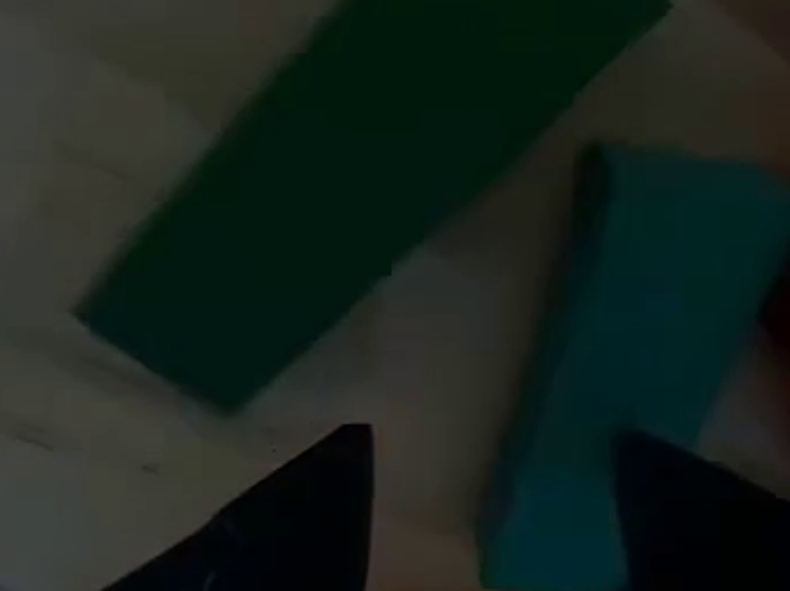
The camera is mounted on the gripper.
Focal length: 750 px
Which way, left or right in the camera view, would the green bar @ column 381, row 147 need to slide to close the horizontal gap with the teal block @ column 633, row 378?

right

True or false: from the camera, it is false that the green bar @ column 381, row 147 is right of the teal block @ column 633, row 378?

true

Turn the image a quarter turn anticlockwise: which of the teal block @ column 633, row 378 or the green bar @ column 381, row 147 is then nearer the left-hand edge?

the green bar

